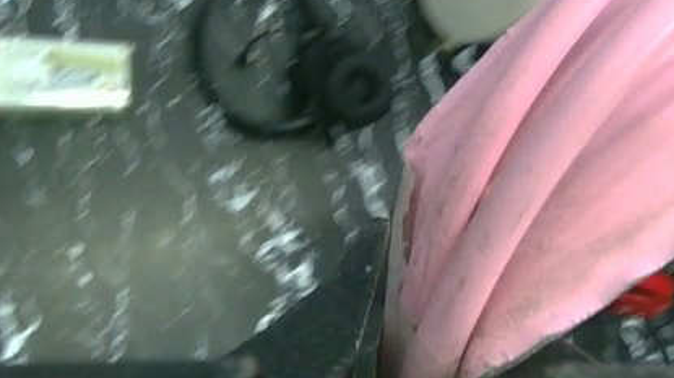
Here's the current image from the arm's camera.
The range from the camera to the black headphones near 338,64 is 0.617 meters.
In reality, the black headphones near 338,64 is 0.186 meters wide.
